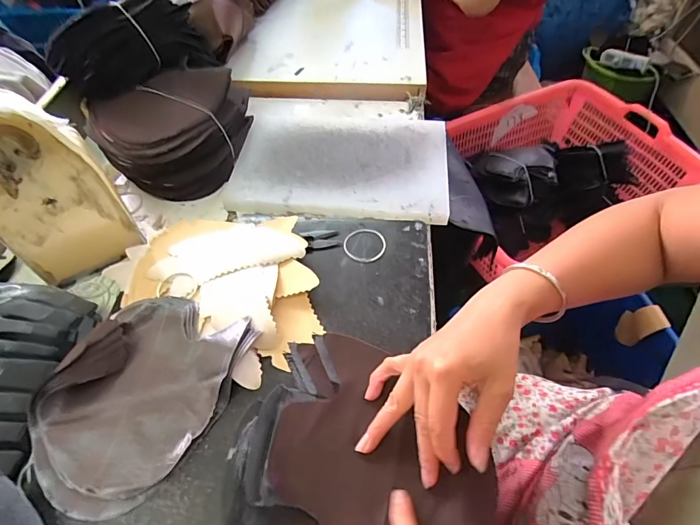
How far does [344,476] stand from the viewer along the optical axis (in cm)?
32.2

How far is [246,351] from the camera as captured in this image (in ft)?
1.34

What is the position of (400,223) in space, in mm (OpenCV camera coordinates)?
(62, -49, 511)

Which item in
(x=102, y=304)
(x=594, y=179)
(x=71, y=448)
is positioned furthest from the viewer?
(x=594, y=179)

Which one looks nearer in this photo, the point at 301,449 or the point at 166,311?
the point at 301,449

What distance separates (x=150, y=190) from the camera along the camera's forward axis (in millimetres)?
556

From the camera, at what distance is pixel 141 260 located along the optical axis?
0.48 metres

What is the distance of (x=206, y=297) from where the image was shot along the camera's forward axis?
1.447 ft

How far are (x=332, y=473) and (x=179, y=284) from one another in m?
0.26

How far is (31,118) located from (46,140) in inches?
0.98

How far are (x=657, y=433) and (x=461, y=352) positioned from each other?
0.388ft

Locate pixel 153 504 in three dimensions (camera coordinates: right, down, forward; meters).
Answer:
(-0.160, 0.197, 0.338)

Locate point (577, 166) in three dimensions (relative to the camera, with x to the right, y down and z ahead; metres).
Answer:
(0.432, -0.181, 0.787)

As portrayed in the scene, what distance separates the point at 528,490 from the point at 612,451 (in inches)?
4.28

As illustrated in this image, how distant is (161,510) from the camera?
33.7 cm

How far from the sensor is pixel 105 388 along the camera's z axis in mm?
386

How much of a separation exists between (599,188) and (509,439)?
613mm

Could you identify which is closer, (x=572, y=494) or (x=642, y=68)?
(x=572, y=494)

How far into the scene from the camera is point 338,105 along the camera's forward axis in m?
0.68

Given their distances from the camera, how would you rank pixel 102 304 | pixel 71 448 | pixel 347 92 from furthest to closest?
pixel 347 92, pixel 102 304, pixel 71 448

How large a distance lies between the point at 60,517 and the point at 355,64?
0.72 m

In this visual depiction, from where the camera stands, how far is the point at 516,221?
82.3 centimetres

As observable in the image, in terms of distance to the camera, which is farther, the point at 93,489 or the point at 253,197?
the point at 253,197
